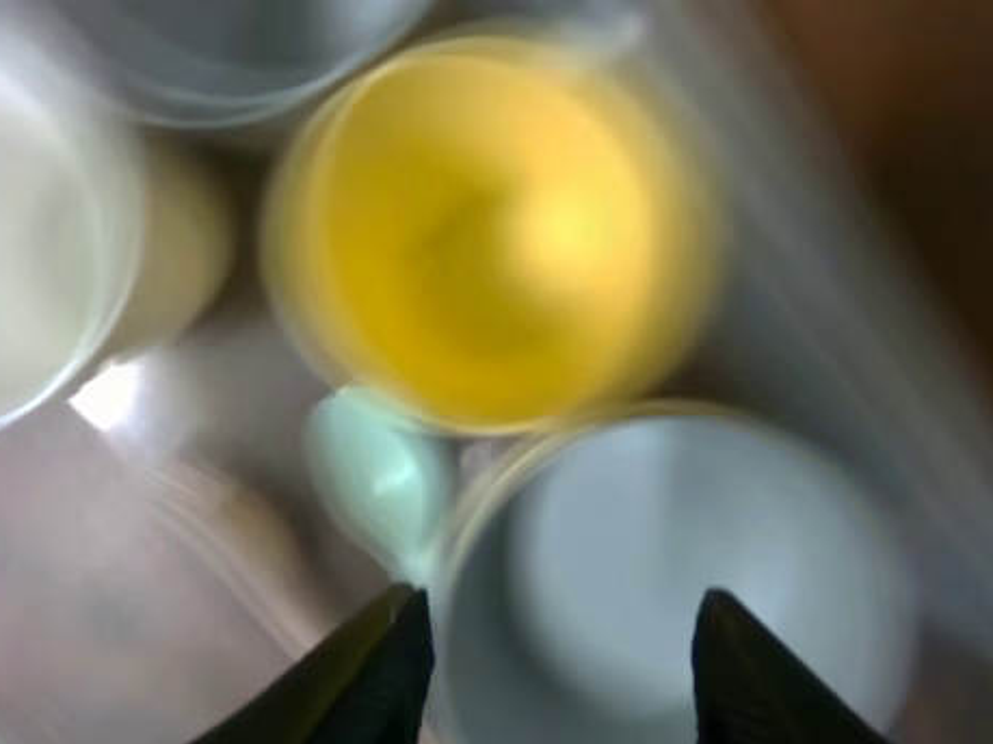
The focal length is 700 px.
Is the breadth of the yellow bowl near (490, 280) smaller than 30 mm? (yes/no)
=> No
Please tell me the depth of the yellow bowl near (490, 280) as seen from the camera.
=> ~146 mm
